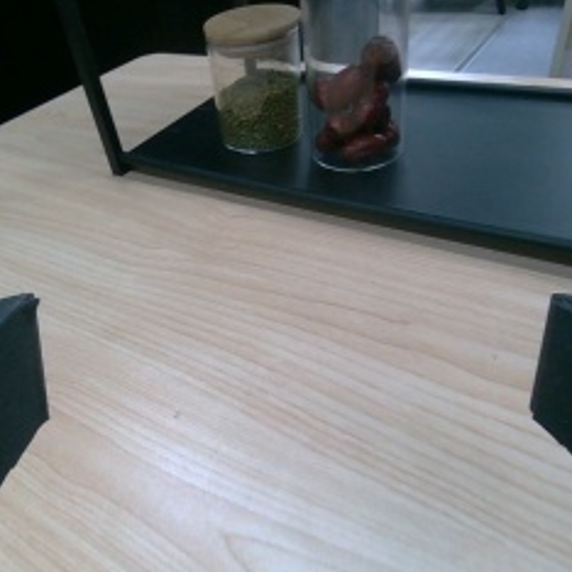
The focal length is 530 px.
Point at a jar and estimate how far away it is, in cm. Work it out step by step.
Position in the image: (353, 15)
Opposite edges: (306, 78), (404, 78)
Apparent size = 404 - 306 = 98 px
Actual size ≈ 6.1 cm
Distance from the camera = focal length · actual size / apparent size = 530 · 6.1 / 98 = 33.0 cm
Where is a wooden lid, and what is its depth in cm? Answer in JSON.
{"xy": [250, 25], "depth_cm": 35.6}
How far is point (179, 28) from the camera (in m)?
1.460
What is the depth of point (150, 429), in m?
0.225
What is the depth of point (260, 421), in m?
0.221
